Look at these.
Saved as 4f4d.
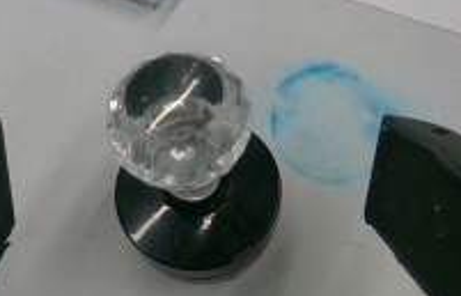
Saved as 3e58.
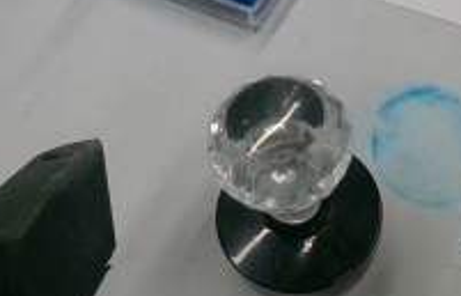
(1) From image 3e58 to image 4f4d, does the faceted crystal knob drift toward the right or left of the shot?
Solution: left
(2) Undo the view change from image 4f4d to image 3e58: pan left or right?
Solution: right
